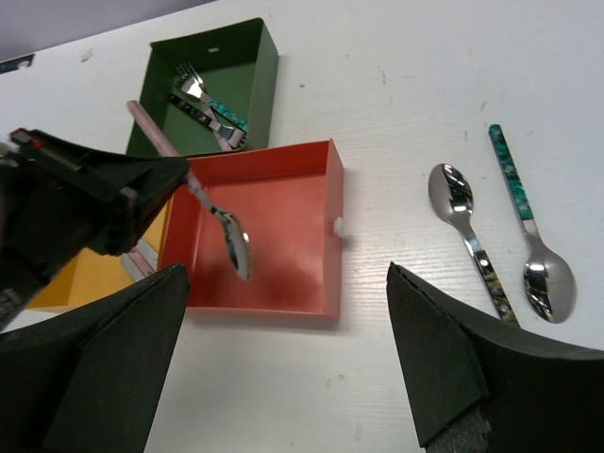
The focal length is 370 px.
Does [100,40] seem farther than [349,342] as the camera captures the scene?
Yes

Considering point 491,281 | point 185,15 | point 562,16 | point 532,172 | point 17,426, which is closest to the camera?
point 17,426

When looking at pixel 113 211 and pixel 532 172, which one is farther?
pixel 532 172

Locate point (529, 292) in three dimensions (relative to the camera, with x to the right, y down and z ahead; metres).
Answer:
(0.212, 0.056, 0.342)

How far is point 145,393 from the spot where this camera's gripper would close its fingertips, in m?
0.065

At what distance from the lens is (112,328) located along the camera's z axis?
0.296ft

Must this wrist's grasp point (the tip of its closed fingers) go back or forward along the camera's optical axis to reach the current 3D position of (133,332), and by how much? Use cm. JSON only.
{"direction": "back", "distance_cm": 4.8}

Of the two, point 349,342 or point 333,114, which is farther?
point 333,114

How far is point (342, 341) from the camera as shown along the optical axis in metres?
0.384

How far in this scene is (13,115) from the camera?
27.88 inches

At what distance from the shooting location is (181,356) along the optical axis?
0.435m

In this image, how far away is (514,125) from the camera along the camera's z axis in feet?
1.321

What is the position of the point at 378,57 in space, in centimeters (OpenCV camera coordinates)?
(10.2, -23.3, 48.9)

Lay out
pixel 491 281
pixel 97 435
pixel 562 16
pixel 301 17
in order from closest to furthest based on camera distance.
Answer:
pixel 97 435 < pixel 491 281 < pixel 562 16 < pixel 301 17

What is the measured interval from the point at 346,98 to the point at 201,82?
0.764ft

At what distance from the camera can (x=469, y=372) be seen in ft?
0.253

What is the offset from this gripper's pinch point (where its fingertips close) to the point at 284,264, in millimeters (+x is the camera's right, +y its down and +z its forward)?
(-14, 21, 281)

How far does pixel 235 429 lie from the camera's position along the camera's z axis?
38.9 centimetres

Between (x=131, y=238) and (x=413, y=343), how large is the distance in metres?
0.244

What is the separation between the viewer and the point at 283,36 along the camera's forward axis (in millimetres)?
554

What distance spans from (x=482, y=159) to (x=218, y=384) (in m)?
0.383

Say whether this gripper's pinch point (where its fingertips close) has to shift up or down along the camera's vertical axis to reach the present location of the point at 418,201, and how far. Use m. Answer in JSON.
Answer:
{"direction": "up", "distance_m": 0.050}

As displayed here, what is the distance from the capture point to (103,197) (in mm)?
253

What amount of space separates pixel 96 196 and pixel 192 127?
12.75 inches

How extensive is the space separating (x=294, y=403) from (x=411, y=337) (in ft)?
0.984

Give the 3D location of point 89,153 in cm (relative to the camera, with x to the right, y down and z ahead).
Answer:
(-16.4, -6.1, 28.2)

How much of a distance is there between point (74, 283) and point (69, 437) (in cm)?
52.5
